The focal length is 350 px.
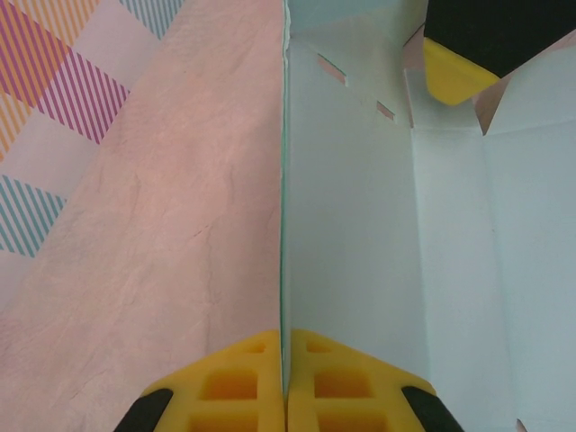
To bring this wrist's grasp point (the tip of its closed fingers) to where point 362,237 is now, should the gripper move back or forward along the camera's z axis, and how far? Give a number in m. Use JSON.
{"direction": "forward", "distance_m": 0.058}

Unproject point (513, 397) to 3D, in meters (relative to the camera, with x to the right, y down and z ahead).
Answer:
(0.102, 0.080, 0.155)

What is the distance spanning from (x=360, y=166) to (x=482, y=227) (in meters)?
0.071

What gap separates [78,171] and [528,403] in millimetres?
525

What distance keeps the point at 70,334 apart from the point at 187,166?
210mm

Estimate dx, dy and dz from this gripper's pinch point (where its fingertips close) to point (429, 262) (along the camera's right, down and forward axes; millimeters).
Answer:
(72, -13, 82)

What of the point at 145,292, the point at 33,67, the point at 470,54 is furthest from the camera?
the point at 33,67

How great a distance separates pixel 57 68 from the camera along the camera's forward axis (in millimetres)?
428

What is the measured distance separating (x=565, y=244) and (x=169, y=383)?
6.94 inches

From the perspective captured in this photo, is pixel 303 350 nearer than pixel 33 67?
Yes

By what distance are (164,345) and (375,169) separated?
0.745ft

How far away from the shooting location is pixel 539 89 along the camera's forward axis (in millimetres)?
174

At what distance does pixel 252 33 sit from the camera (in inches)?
15.02

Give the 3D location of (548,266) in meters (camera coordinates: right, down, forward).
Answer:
(0.121, 0.023, 0.159)

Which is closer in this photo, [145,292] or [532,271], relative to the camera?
[532,271]

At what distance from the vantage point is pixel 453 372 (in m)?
0.163

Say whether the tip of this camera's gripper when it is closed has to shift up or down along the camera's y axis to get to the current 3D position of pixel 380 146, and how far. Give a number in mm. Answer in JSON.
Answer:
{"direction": "up", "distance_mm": 69}

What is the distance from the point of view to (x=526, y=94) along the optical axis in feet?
0.576

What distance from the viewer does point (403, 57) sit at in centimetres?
19.2

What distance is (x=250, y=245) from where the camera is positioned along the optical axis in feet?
0.920

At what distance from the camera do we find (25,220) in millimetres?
450

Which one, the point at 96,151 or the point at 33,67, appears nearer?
the point at 33,67

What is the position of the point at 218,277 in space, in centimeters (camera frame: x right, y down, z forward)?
(-5.2, 4.9, 28.5)

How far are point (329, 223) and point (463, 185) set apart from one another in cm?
8.6

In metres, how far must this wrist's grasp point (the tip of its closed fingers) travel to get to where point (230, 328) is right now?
0.180

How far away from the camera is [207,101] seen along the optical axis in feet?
1.245

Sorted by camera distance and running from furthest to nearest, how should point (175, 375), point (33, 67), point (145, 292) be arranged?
point (33, 67), point (145, 292), point (175, 375)
